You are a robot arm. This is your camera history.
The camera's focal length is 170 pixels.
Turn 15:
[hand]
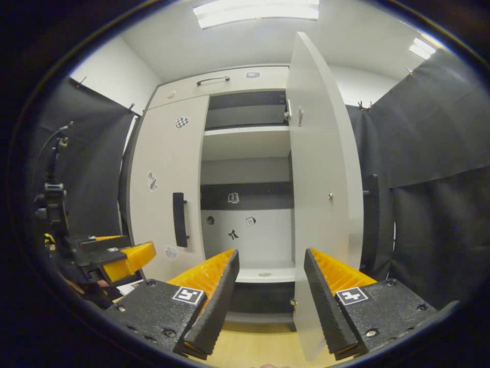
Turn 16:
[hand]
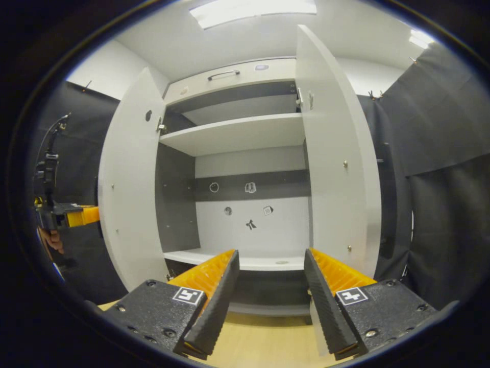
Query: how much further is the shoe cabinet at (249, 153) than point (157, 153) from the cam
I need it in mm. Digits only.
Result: 182
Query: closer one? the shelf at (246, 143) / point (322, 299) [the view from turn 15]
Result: point (322, 299)
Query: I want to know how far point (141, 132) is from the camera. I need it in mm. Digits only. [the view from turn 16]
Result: 403
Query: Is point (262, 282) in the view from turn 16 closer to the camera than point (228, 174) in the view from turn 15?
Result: Yes.
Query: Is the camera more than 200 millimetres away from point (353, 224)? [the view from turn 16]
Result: No.
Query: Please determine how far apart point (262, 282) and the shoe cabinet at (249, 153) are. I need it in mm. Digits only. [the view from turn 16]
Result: 605
